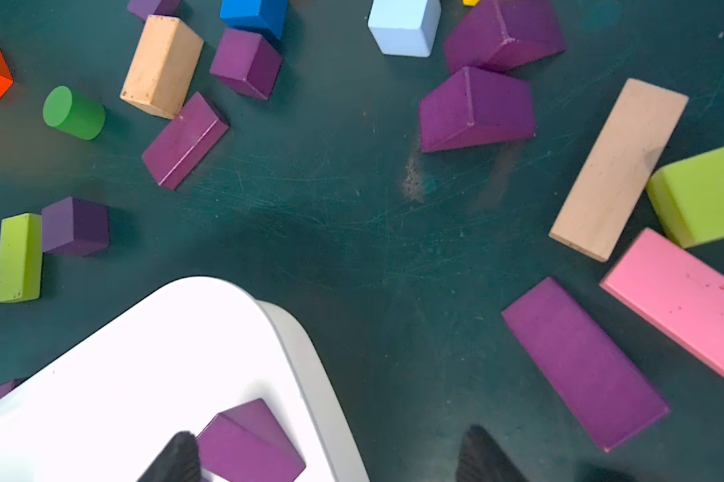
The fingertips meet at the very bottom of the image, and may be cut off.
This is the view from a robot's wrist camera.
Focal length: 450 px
Robot self-check: advance 3cm in gripper direction; still short of the purple brick at (604, 388)? Format: JSON
Answer:
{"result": true}
How much do the fingers need to go left or right to get in line with the purple brick at (604, 388) (cm)? Format: JSON Positive means left.
Answer:
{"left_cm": -11.3}
